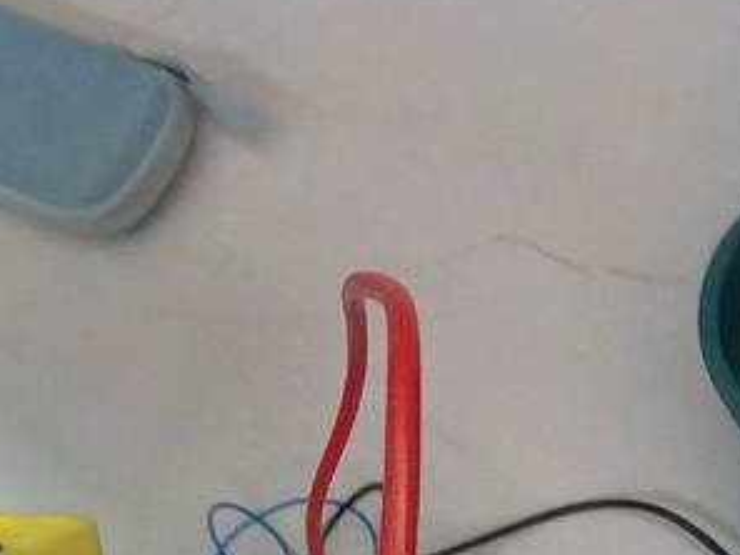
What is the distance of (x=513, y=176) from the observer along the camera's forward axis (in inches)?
15.72

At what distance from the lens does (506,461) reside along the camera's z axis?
0.350 m

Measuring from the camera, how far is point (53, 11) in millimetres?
514

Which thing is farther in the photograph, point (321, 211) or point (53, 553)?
point (321, 211)

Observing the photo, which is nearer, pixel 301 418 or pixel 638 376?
pixel 638 376

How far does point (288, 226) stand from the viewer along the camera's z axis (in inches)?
16.52

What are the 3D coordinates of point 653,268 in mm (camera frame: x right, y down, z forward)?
(106, -3, 365)

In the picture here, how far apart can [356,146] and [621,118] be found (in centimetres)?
11.1

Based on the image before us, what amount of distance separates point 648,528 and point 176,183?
251 millimetres

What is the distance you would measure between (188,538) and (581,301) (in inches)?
6.90

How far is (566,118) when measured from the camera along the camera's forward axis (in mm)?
403

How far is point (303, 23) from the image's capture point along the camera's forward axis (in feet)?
1.520

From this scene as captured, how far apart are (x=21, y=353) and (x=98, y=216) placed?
0.240 feet

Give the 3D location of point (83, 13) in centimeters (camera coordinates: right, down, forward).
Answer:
(-14.3, -13.1, 50.7)

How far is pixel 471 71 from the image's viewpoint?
1.398 feet

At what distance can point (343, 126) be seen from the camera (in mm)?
433

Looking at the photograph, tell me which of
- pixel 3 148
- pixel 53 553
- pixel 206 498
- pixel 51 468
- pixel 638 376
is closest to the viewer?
pixel 53 553
